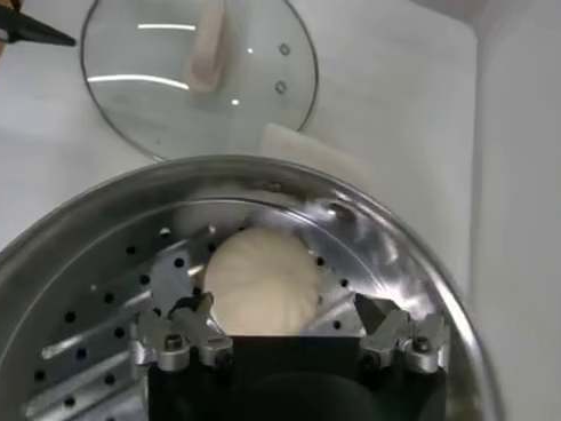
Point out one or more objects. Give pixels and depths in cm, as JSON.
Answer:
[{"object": "white handle", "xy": [200, 70], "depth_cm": 41.4}]

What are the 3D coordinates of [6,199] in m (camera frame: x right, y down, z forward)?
(-0.281, -0.011, 0.370)

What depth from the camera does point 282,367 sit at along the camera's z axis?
0.146 m

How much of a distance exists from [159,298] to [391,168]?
0.341 metres

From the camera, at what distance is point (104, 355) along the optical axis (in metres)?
0.231

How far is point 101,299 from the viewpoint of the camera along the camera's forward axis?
0.783ft

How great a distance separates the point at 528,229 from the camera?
42.1 cm

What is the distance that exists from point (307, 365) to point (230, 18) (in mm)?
451

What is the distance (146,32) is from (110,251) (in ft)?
1.057

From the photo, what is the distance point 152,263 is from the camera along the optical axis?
0.252 m

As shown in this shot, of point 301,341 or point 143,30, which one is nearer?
point 301,341

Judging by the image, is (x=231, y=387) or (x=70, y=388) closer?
(x=231, y=387)

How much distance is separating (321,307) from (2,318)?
7.50 inches

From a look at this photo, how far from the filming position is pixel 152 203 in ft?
0.785

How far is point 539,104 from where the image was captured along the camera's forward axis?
1.482 ft

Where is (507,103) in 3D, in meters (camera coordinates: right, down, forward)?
(0.298, -0.140, 0.500)

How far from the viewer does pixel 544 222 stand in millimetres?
406

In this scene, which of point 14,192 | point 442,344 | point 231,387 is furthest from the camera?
point 14,192
